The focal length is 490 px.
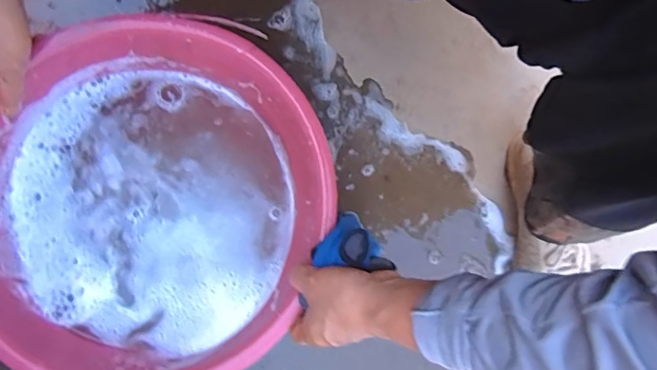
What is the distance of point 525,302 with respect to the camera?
30.1cm

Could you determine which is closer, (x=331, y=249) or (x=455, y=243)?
(x=331, y=249)

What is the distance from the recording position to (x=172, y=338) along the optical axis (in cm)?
48.3

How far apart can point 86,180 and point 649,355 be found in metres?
0.47

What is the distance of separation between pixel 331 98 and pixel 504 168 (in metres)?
0.25

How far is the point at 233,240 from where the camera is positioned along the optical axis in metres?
0.51

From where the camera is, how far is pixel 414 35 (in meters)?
0.65

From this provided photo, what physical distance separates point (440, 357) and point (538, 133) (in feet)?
0.67

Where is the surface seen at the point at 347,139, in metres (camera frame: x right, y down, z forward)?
(0.022, -0.058, 0.613)

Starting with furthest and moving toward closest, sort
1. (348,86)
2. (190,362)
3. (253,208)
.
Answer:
(348,86) → (253,208) → (190,362)

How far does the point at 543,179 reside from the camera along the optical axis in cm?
46.9

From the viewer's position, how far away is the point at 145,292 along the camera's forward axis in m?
0.48

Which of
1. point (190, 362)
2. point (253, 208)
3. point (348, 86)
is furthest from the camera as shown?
point (348, 86)

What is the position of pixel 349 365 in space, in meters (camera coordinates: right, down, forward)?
(0.023, 0.219, 0.601)

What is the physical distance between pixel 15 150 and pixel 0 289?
13.5cm

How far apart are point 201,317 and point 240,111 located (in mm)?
222

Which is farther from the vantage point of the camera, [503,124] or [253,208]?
[503,124]

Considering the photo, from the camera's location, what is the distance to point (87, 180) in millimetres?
484

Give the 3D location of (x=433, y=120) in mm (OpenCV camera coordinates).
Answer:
(134, -86, 638)

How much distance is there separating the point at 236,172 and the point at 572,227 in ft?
1.06

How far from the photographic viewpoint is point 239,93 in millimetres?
526

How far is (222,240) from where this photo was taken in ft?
1.65

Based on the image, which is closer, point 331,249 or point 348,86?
point 331,249
